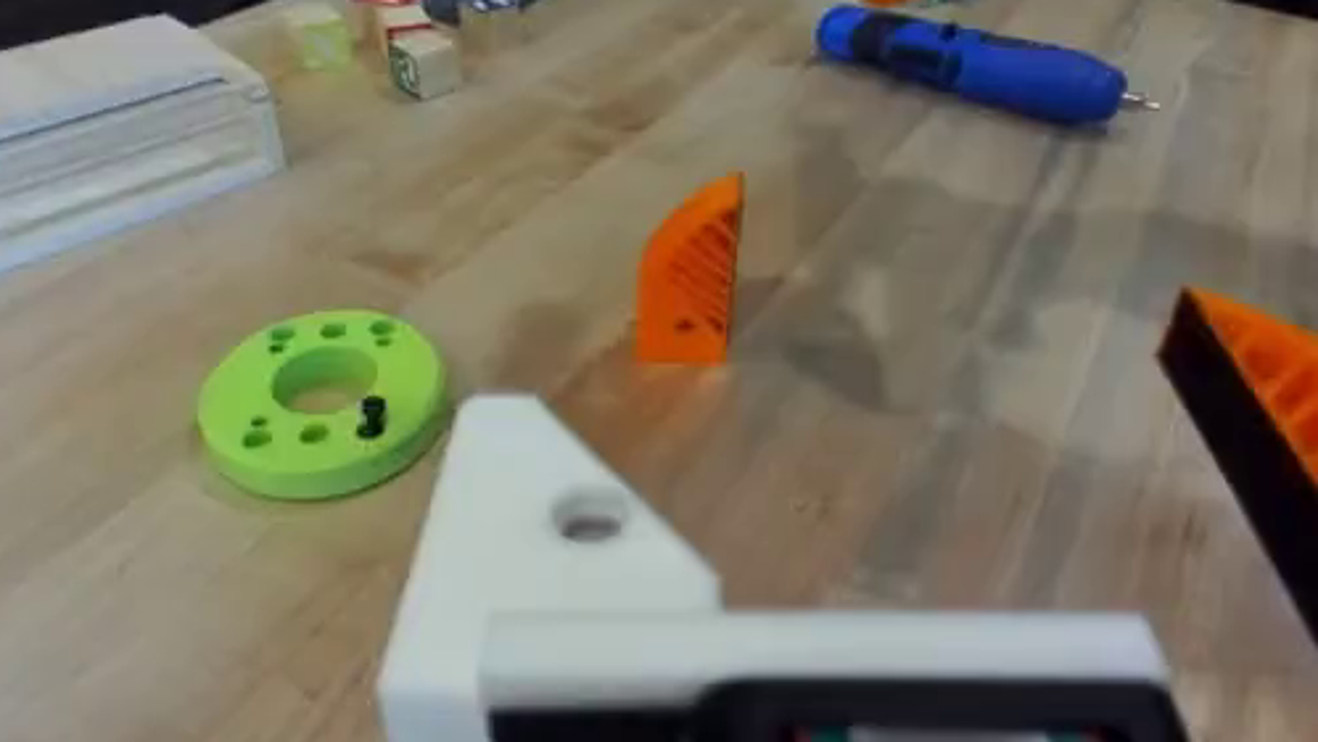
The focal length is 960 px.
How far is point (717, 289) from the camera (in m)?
0.406
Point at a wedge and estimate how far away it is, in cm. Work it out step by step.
Position in the image: (693, 273)
Edge pixels: (636, 262), (736, 272)
Size in the image = √((736 - 636)² + (272 - 262)²) = 100 px
True size ≈ 4.2 cm
Depth = focal length × true size / size in the image = 960 × 4.2 / 100 = 40.3 cm
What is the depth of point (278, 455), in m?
0.339
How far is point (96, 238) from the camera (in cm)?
45.7
